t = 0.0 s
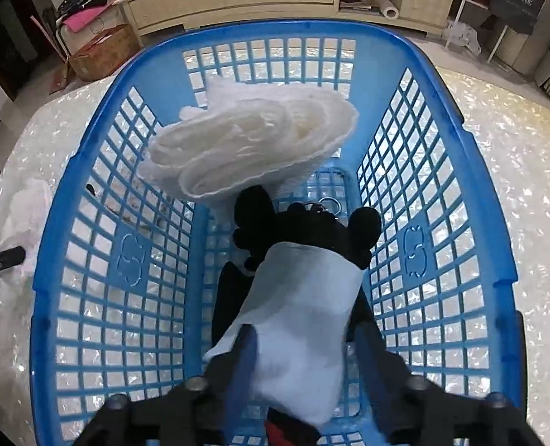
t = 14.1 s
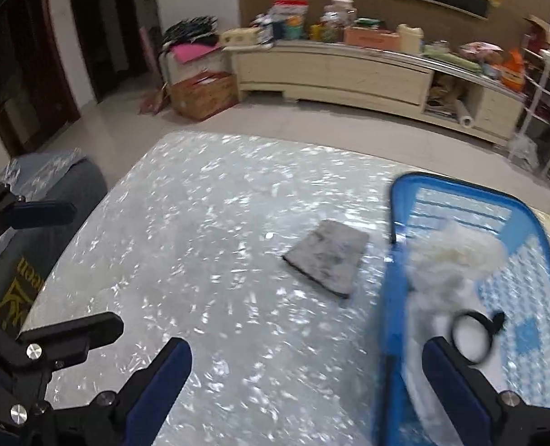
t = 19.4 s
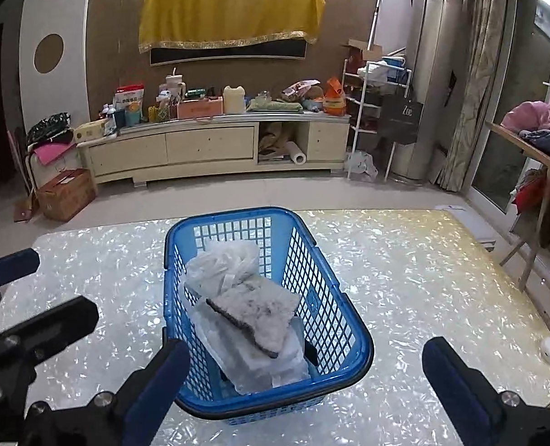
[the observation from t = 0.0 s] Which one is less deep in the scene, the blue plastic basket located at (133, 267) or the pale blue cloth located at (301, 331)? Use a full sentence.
Of the pale blue cloth located at (301, 331) and the blue plastic basket located at (133, 267), the one nearer the lens is the pale blue cloth.
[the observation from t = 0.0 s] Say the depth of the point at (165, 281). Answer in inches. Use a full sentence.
The point at (165, 281) appears at a camera distance of 7.0in.
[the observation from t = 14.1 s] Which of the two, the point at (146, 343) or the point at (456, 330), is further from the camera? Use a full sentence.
As for the point at (146, 343) and the point at (456, 330), the farther away is the point at (146, 343).
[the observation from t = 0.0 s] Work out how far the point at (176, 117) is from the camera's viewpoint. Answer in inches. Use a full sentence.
The point at (176, 117) appears at a camera distance of 7.0in.
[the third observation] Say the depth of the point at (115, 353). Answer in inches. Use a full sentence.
Judging by eye, the point at (115, 353) is 12.8in from the camera.
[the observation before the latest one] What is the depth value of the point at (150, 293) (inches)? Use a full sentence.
Relative to the camera, the point at (150, 293) sits at a depth of 12.8in.
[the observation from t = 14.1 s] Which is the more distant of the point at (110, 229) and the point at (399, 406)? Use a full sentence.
Ranking the point at (110, 229) and the point at (399, 406) by depth, the farther comes out as the point at (110, 229).
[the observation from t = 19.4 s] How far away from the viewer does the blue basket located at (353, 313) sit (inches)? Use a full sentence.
The estimated depth of the blue basket located at (353, 313) from the camera is 9.6in.
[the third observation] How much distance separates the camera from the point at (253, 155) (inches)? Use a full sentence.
The estimated depth of the point at (253, 155) from the camera is 67.3in.
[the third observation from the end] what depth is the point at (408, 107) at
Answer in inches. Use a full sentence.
Looking through the camera, the point at (408, 107) is about 5.2in away.
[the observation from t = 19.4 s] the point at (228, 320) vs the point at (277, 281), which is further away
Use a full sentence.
Given the point at (228, 320) and the point at (277, 281), the farther one from the lens is the point at (277, 281).
